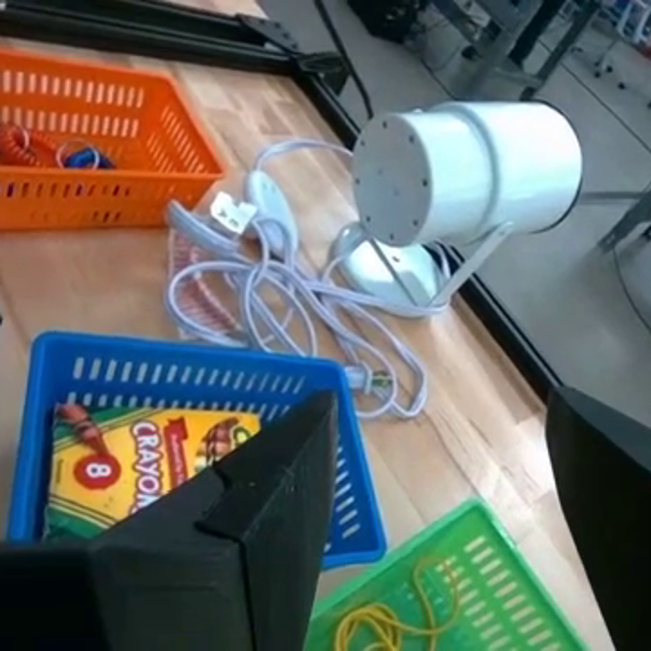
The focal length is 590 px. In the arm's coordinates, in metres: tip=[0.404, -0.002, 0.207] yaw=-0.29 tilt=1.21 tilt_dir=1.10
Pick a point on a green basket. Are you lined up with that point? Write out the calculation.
Green basket: at (509, 613)
Spot straight below the gripper: below the image
Gap right in the image: about 0.149 m
Gap up in the image: about 0.056 m
Image right, in the arm's axes = (cos(yaw), sin(yaw)) = (cos(-0.29), sin(-0.29)) = (0.958, -0.286)
Image up, in the arm's axes = (-sin(yaw), cos(yaw)) = (0.286, 0.958)
Move = gap right * image right + gap up * image up = 0.149 * (0.958, -0.286) + 0.056 * (0.286, 0.958) = (0.159, 0.011) m
Goal = tip + move = (0.404, -0.002) + (0.159, 0.011) = (0.563, 0.009) m
Length of the move = sqrt(0.159^2 + 0.011^2) = 0.159 m
Lined up (within 0.02 m)? 0.159 >= 0.02, so no
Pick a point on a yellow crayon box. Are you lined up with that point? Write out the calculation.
Yellow crayon box: at (127, 451)
Spot straight below the gripper: below the image
Gap right in the image: about -0.062 m
Gap up in the image: about 0.085 m
Image right, in the arm's axes = (cos(yaw), sin(yaw)) = (cos(-0.29), sin(-0.29)) = (0.958, -0.286)
Image up, in the arm's axes = (-sin(yaw), cos(yaw)) = (0.286, 0.958)
Move = gap right * image right + gap up * image up = -0.062 * (0.958, -0.286) + 0.085 * (0.286, 0.958) = (-0.035, 0.099) m
Goal = tip + move = (0.404, -0.002) + (-0.035, 0.099) = (0.369, 0.097) m
Length of the move = sqrt((-0.035)^2 + 0.099^2) = 0.105 m
Lined up (within 0.02 m)? 0.105 >= 0.02, so no
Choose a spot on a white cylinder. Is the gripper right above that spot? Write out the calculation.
White cylinder: at (469, 165)
Spot straight below the gripper: below the image
Gap right in the image: about 0.074 m
Gap up in the image: about 0.286 m
Image right, in the arm's axes = (cos(yaw), sin(yaw)) = (cos(-0.29), sin(-0.29)) = (0.958, -0.286)
Image up, in the arm's axes = (-sin(yaw), cos(yaw)) = (0.286, 0.958)
Move = gap right * image right + gap up * image up = 0.074 * (0.958, -0.286) + 0.286 * (0.286, 0.958) = (0.153, 0.253) m
Goal = tip + move = (0.404, -0.002) + (0.153, 0.253) = (0.557, 0.251) m
Length of the move = sqrt(0.153^2 + 0.253^2) = 0.296 m
Lined up (within 0.02 m)? 0.296 >= 0.02, so no
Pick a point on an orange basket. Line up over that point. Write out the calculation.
Orange basket: at (111, 107)
Spot straight below the gripper: below the image
Gap right in the image: about -0.160 m
Gap up in the image: about 0.343 m
Image right, in the arm's axes = (cos(yaw), sin(yaw)) = (cos(-0.29), sin(-0.29)) = (0.958, -0.286)
Image up, in the arm's axes = (-sin(yaw), cos(yaw)) = (0.286, 0.958)
Move = gap right * image right + gap up * image up = -0.160 * (0.958, -0.286) + 0.343 * (0.286, 0.958) = (-0.055, 0.374) m
Goal = tip + move = (0.404, -0.002) + (-0.055, 0.374) = (0.349, 0.372) m
Length of the move = sqrt((-0.055)^2 + 0.374^2) = 0.378 m
Already lined up (within 0.02 m)? 0.378 >= 0.02, so no
